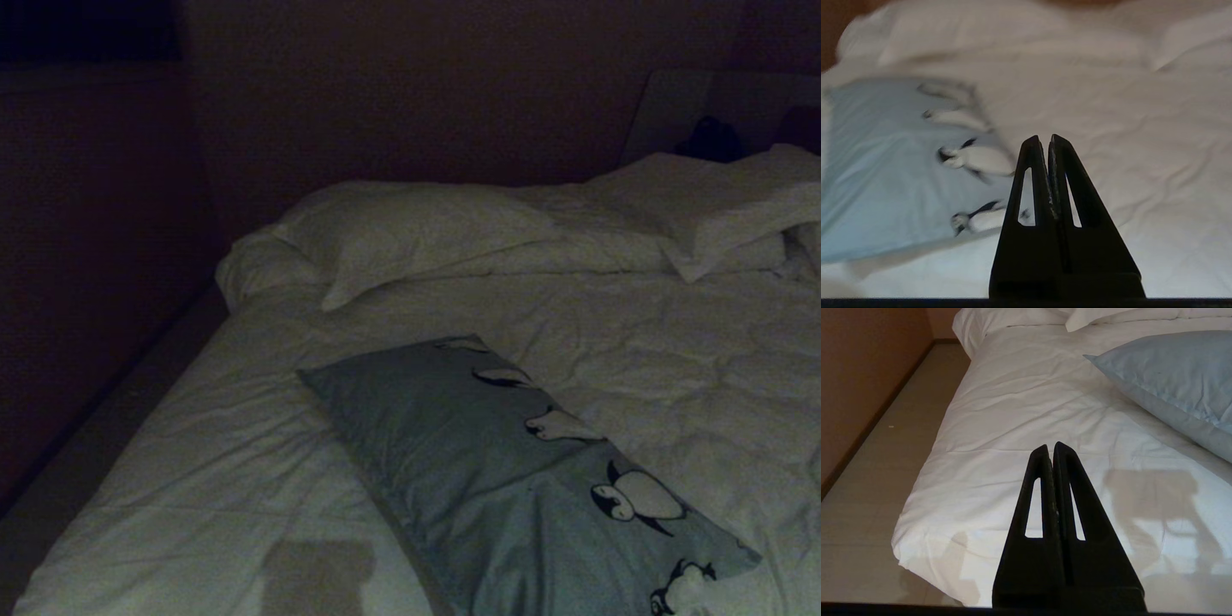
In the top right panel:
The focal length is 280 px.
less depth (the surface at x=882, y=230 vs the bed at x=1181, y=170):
The surface at x=882, y=230.
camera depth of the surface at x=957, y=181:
40.8 centimetres.
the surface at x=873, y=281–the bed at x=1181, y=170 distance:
66.7 centimetres.
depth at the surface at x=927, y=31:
99.9 centimetres.
